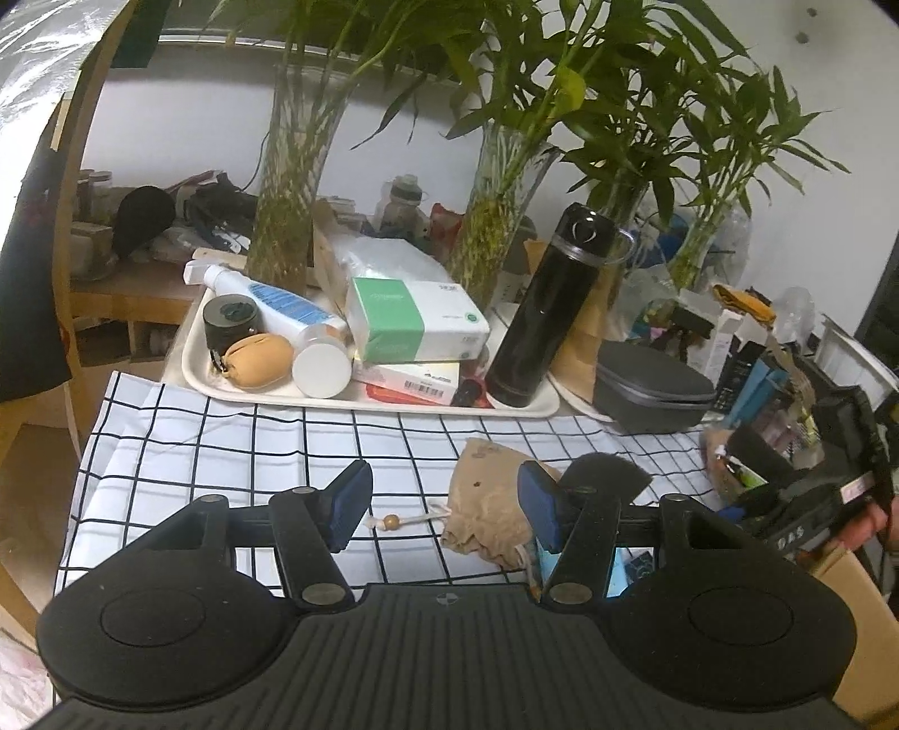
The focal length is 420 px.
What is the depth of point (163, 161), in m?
0.705
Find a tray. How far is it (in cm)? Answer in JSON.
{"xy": [201, 376], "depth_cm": 33.2}
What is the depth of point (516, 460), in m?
0.367
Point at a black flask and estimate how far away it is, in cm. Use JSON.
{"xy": [582, 242], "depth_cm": 38.0}
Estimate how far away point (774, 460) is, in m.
0.483
